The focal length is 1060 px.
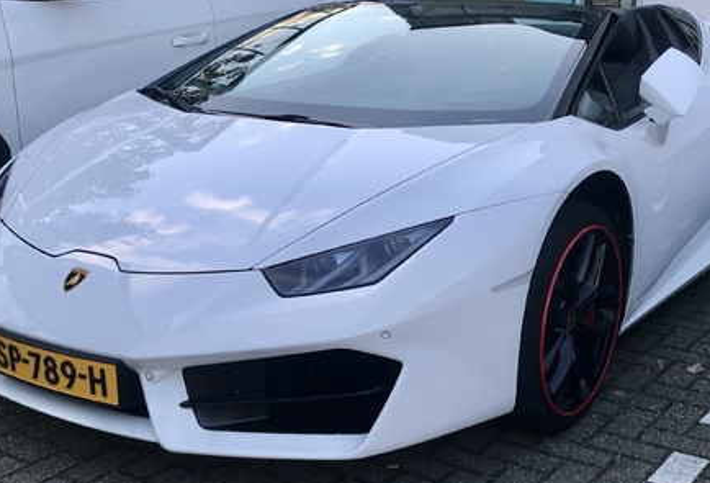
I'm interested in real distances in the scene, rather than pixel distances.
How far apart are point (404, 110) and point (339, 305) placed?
101 centimetres

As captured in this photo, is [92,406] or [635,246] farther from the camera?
[635,246]

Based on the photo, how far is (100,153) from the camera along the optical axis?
10.8ft

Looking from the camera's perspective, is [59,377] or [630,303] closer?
[59,377]

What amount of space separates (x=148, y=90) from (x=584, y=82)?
1588mm

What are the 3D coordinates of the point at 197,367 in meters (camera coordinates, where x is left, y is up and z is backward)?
(0.39, -0.31, -2.61)

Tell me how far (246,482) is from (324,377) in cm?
46

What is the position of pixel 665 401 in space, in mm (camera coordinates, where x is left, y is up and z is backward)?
(-1000, -517, -3398)

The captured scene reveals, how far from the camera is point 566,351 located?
3.10 meters

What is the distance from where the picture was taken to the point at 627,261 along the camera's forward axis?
135 inches

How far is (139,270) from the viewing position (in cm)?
269

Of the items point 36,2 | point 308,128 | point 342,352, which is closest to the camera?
point 342,352

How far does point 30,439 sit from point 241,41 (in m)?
1.80

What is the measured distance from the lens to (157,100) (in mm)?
3793

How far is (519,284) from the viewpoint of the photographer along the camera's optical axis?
9.15 feet

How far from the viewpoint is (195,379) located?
262 cm

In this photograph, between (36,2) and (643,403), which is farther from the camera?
(36,2)

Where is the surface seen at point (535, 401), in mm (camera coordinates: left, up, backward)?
(-504, -447, -2943)

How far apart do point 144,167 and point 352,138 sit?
615mm

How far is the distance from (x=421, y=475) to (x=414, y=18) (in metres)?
1.85

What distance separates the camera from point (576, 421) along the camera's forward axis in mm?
3180

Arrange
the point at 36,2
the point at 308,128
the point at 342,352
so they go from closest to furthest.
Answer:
the point at 342,352
the point at 308,128
the point at 36,2

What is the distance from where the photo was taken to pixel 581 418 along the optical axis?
10.6 ft
